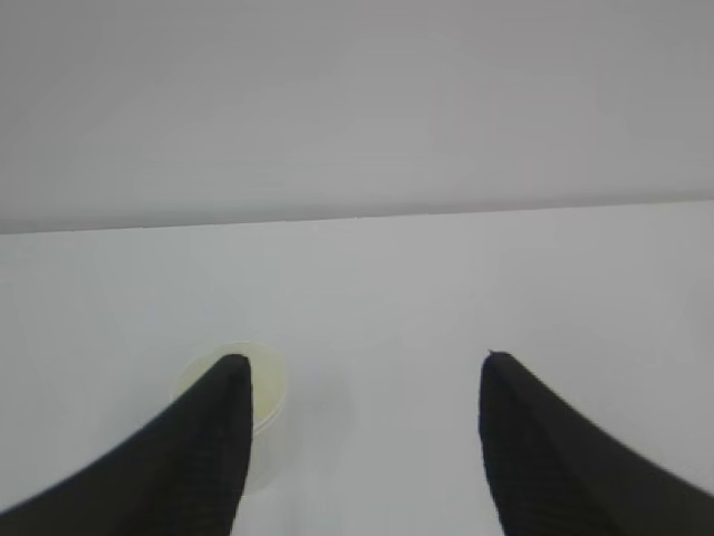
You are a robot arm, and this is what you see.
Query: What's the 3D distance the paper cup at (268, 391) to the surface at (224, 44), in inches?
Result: ~12.5in
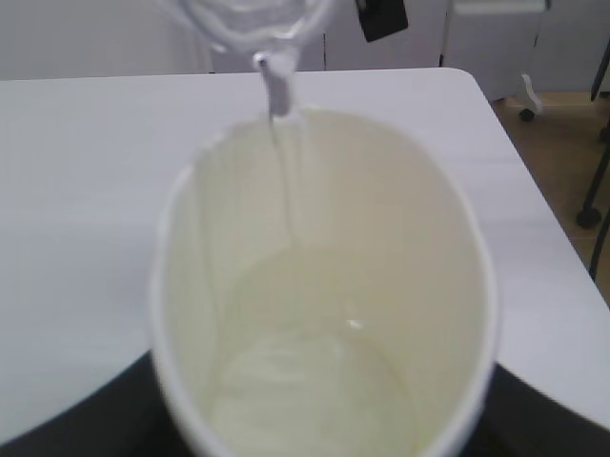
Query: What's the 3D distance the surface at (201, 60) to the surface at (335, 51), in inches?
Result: ~18.4in
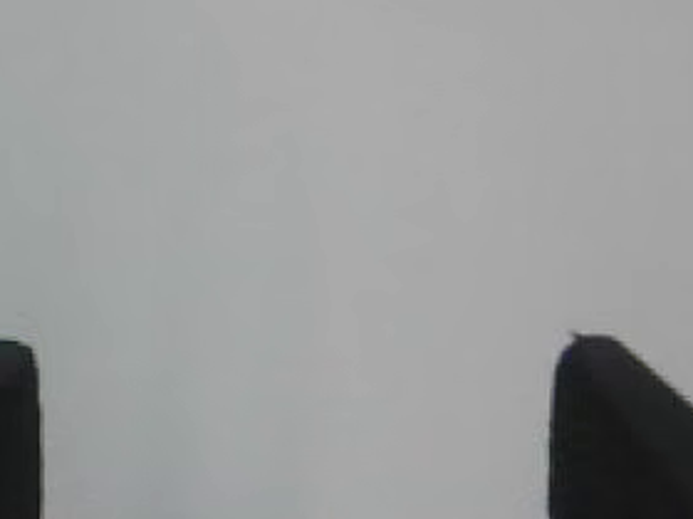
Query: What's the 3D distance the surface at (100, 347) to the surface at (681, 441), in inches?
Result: ~11.9in
